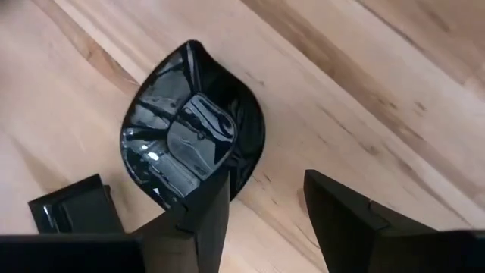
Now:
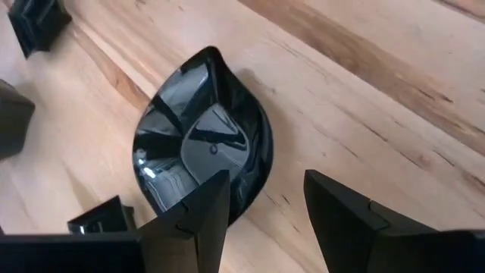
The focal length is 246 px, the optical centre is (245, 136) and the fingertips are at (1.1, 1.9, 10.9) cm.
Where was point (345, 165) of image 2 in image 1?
[318, 151]
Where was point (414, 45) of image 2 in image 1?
[376, 61]
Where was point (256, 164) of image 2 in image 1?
[246, 152]
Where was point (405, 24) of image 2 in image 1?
[371, 43]
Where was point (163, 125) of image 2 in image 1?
[151, 113]
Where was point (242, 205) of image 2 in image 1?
[236, 189]
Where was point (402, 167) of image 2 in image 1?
[359, 154]
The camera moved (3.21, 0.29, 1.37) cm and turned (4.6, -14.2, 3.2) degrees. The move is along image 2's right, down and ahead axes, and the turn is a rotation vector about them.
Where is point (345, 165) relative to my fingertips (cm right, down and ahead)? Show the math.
Match in image 1: (318, 151)
Lens distortion: small
With the camera's turn undone = (318, 151) rotated by (-4.6, 14.2, -3.2) degrees = (394, 167)
Shift in x = 394 - 345 = 49 px
Pixels from centre = 394 - 245 = 149 px
Depth = (focal length * move right - pixels from centre * move ahead) / shift = (246 * 3.21 - 149 * 1.37) / 49 = (789.66 - 204.13) / 49 = 585.53 / 49 = 11.9 cm
Right of the camera = (x - centre x) * depth / focal length = (345 - 245) * 11.9 / 246 = 4.8 cm
Down from the camera = (y - centre y) * depth / focal length = (165 - 136) * 11.9 / 246 = 1.4 cm
Offset = (right, down, depth) - fingertips = (4.8, 1.4, 11.9) - (1.1, 1.9, 10.9) = (3.7, -0.5, 1.0) cm
Between the fingers? maybe
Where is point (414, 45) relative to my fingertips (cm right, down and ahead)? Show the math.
Match in image 1: (376, 61)
Lens distortion: small
With the camera's turn undone = (376, 61) rotated by (-4.6, 14.2, -3.2) degrees = (458, 60)
Shift in x = 458 - 414 = 44 px
Pixels from centre = 458 - 245 = 213 px
Depth = (focal length * move right - pixels from centre * move ahead) / shift = (246 * 3.21 - 213 * 1.37) / 44 = (789.66 - 291.81) / 44 = 497.85 / 44 = 11.3 cm
Right of the camera ≈ 7.9 cm
Down from the camera ≈ -4.3 cm
Offset = (right, down, depth) - fingertips = (7.9, -4.3, 11.3) - (1.1, 1.9, 10.9) = (6.8, -6.2, 0.4) cm
Between the fingers? no
